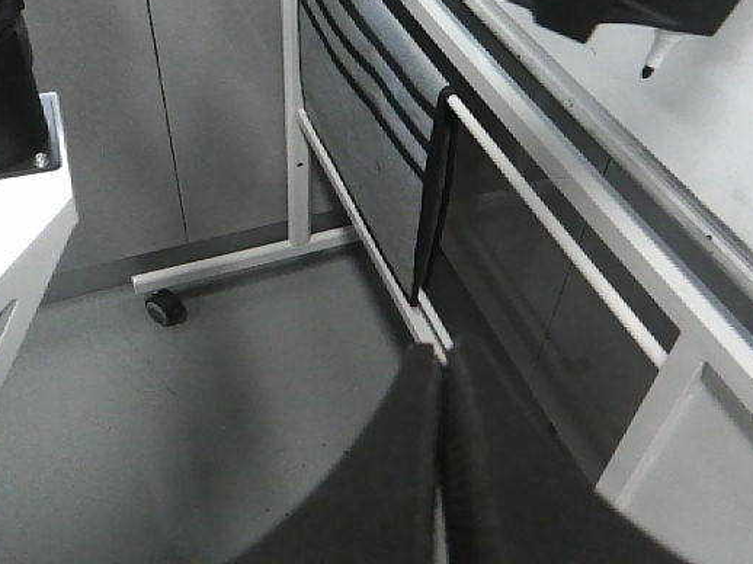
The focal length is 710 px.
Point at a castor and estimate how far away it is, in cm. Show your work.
Location: (163, 307)
Edge pixels: (150, 293), (180, 323)
Apparent size = √((180 - 150)² + (323 - 293)²) = 42 px
True size ≈ 7.1 cm
Depth = focal length × true size / apparent size = 710 × 7.1 / 42 = 120.0 cm
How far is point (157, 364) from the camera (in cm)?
117.2
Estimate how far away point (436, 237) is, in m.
0.73
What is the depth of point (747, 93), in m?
0.33
